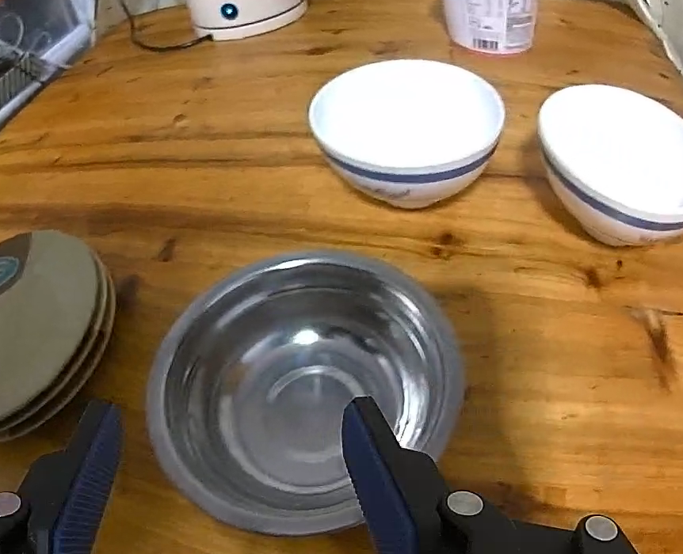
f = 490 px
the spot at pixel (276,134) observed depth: 14 inches
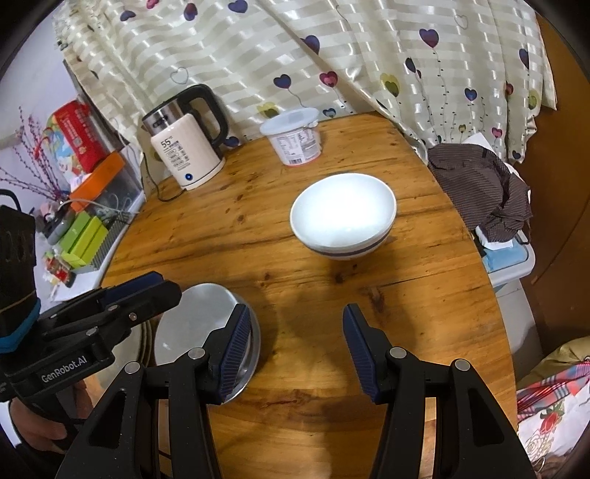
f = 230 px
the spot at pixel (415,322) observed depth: 7 inches
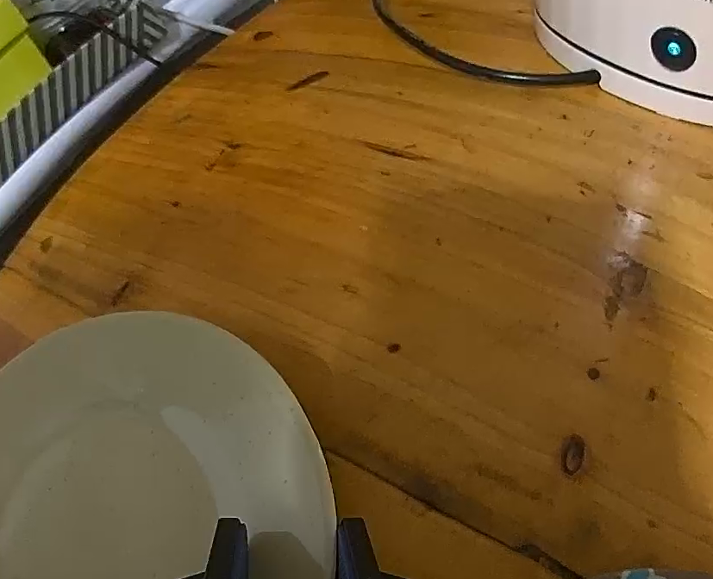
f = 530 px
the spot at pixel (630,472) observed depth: 5 inches
